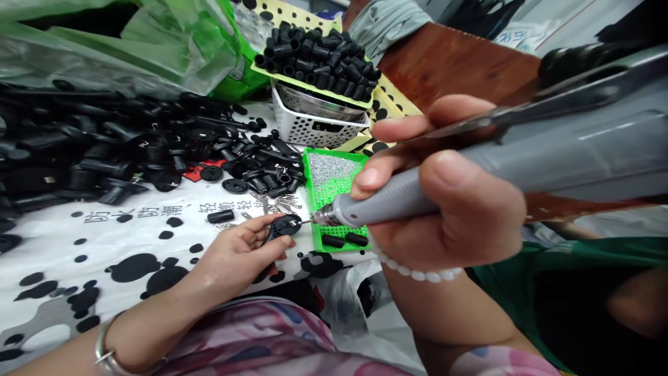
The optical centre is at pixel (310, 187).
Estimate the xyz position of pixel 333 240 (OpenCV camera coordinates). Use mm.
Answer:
(31, 97, 222)

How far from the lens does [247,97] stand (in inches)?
16.28

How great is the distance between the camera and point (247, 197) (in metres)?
0.255

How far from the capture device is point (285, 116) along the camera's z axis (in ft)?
0.931

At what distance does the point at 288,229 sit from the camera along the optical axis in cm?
19.7

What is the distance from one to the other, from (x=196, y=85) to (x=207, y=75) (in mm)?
30

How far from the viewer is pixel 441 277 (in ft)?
0.330

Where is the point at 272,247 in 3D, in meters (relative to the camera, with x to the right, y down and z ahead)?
(-0.038, 0.081, 0.164)

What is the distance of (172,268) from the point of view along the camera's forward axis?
174mm

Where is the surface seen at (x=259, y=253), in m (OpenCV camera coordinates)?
(-0.048, 0.084, 0.154)

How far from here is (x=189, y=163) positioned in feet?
0.861

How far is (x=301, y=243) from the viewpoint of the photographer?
0.774 ft

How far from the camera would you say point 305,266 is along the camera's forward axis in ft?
0.714
